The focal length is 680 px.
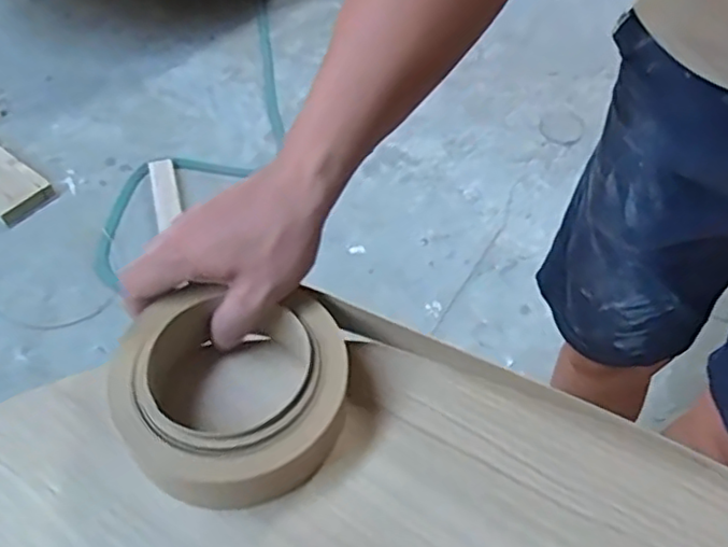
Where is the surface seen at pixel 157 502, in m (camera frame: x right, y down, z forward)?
(-0.121, 0.134, 0.404)

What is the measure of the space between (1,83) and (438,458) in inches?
66.13

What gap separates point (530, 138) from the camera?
1.62 meters

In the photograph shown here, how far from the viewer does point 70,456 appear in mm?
422

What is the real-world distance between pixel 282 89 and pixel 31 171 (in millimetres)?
588

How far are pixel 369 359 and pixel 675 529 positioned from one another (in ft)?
0.72

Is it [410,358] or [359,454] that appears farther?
[410,358]

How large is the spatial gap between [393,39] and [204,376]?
24.8cm

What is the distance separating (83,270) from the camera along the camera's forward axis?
137.5 cm

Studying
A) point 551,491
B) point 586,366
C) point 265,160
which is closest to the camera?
point 551,491

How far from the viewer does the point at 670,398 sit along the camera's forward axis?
1175 millimetres

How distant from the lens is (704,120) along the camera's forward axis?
466mm

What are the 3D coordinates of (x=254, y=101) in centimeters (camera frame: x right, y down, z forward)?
(-27.4, -43.0, 171.9)

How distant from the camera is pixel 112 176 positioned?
1.54m

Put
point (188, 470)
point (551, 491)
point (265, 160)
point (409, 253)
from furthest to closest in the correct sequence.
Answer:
point (265, 160) > point (409, 253) > point (551, 491) > point (188, 470)

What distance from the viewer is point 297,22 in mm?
1876

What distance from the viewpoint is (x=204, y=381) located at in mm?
458

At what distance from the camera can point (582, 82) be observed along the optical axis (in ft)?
5.62

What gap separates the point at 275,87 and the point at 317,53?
21.2cm

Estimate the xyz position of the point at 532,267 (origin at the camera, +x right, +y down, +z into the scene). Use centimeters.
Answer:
(34.6, -1.2, 138.2)

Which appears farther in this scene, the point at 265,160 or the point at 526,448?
the point at 265,160

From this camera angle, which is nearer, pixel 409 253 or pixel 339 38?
pixel 339 38

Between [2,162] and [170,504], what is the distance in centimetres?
133.5
